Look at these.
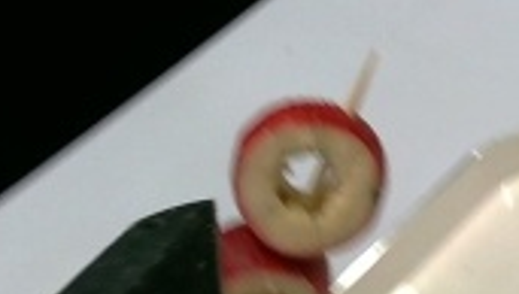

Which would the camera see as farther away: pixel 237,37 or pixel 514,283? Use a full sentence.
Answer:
Between pixel 237,37 and pixel 514,283, the one lying at greater depth is pixel 237,37.
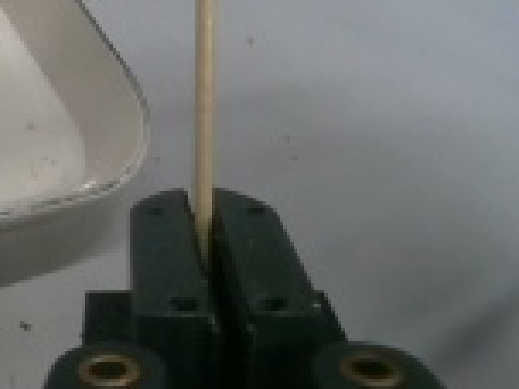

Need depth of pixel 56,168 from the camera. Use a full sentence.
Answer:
Looking through the camera, pixel 56,168 is about 163 millimeters away.
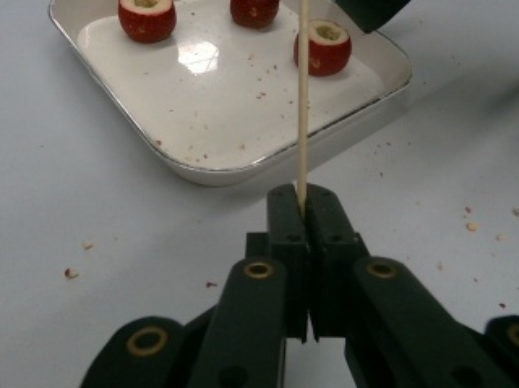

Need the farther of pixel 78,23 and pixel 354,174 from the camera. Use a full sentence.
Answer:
Out of pixel 78,23 and pixel 354,174, the one further from the camera is pixel 78,23.
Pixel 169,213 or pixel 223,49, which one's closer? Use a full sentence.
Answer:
Of pixel 223,49 and pixel 169,213, the camera is closer to pixel 169,213.
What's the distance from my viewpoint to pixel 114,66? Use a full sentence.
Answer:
In camera coordinates, pixel 114,66 has a depth of 177 millimeters.
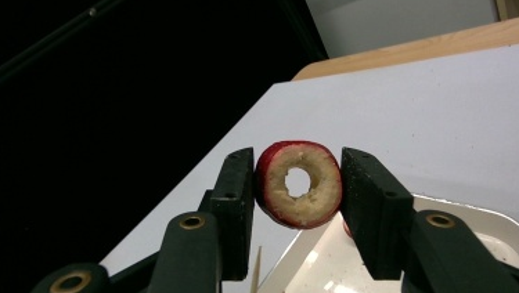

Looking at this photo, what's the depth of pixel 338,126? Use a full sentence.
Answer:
The estimated depth of pixel 338,126 from the camera is 376 millimeters.
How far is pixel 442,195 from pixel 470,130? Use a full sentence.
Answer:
distance from pixel 442,195 to pixel 470,130 is roughly 72 millimeters
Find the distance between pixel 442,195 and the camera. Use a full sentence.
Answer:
The scene depth at pixel 442,195 is 219 millimeters.
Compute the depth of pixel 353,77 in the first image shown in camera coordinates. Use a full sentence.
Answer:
Measured from the camera, pixel 353,77 in the first image shown is 396 millimeters away.
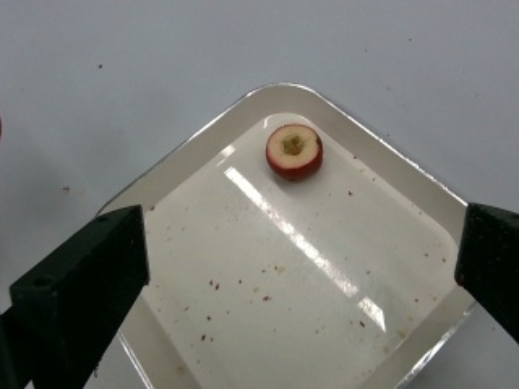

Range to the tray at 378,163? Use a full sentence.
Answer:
The tray at 378,163 has a depth from the camera of 176 millimeters.
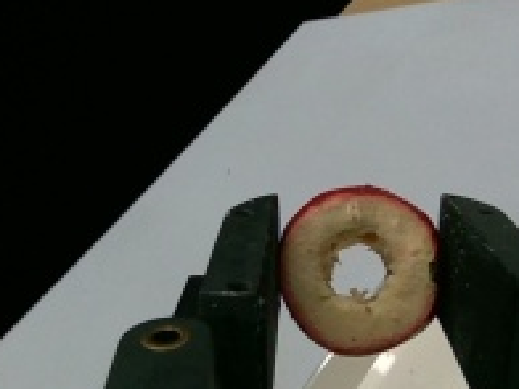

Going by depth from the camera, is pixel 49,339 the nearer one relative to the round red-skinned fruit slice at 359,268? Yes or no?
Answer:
no
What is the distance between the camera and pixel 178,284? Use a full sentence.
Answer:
The distance between the lens and pixel 178,284 is 387 millimeters.
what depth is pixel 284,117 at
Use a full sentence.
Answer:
The camera is separated from pixel 284,117 by 473 millimeters.
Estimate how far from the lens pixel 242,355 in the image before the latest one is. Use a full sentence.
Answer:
From the lens, pixel 242,355 in the image before the latest one is about 156 millimeters away.
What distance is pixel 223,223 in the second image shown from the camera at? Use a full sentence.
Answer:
The camera sees pixel 223,223 in the second image shown at a depth of 92 millimeters.
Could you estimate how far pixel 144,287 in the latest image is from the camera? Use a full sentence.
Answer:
The distance from the camera to pixel 144,287 in the latest image is 415 millimeters.
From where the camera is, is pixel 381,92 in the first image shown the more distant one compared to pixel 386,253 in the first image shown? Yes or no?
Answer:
yes
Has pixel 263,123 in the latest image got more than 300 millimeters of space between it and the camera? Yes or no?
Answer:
yes
